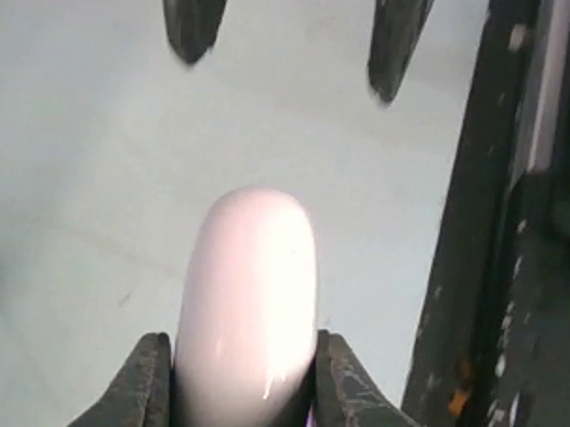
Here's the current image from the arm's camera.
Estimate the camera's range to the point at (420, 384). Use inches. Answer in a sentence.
Looking through the camera, the point at (420, 384) is about 13.0 inches away.
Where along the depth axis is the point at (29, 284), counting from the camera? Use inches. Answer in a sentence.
The camera is separated from the point at (29, 284) by 12.1 inches.
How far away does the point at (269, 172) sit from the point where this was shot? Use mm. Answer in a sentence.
The z-distance from the camera to the point at (269, 172) is 352 millimetres.
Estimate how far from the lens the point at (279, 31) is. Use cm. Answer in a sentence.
The estimated depth of the point at (279, 31) from the camera is 39.1 centimetres.
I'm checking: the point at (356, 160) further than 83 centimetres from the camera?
No
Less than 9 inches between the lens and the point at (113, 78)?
No
